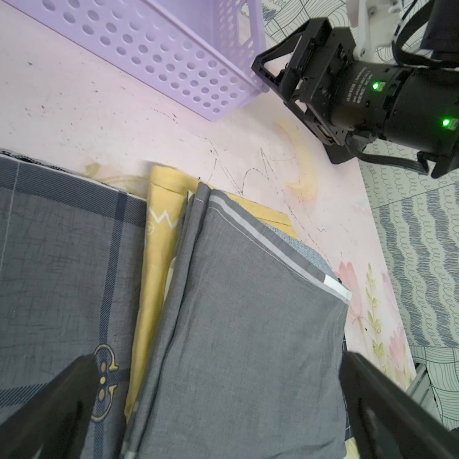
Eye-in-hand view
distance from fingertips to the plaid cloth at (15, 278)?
5.3 inches

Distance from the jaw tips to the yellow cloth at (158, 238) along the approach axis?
4.7 inches

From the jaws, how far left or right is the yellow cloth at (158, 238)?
2.0 inches to the left

